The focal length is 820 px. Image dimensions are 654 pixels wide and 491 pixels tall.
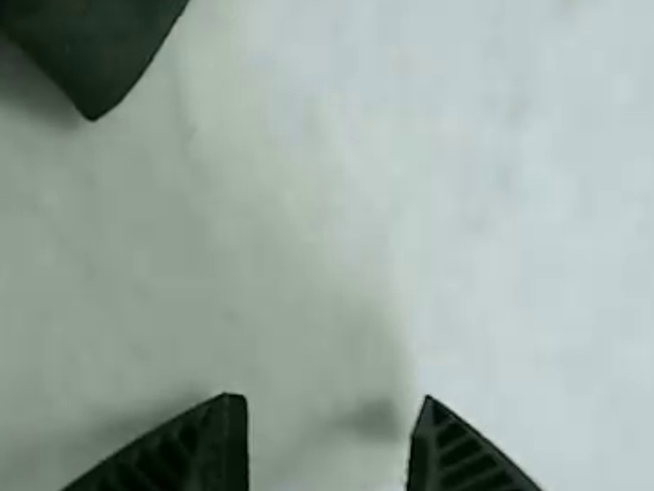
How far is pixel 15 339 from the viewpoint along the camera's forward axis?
0.120 m

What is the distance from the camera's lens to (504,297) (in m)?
0.132

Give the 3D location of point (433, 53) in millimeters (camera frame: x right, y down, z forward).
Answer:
(16, -29, 129)

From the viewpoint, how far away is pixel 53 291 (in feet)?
0.397

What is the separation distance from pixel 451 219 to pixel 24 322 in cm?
6.7

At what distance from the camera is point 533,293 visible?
13.2 cm

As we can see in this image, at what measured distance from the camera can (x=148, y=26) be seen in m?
0.122

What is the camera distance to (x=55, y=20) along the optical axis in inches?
4.63

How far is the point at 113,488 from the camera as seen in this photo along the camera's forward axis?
0.329ft

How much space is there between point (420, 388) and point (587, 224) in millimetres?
37

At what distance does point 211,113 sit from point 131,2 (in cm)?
1.9

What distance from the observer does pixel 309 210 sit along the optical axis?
0.127m

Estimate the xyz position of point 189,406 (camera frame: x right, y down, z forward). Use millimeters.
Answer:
(-21, 25, 124)

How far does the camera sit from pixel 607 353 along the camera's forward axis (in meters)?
0.134

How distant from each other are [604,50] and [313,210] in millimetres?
52

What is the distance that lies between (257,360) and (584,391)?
0.176ft

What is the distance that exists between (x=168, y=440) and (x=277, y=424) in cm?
2.1

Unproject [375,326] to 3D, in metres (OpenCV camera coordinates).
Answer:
(0.008, 0.013, 0.129)
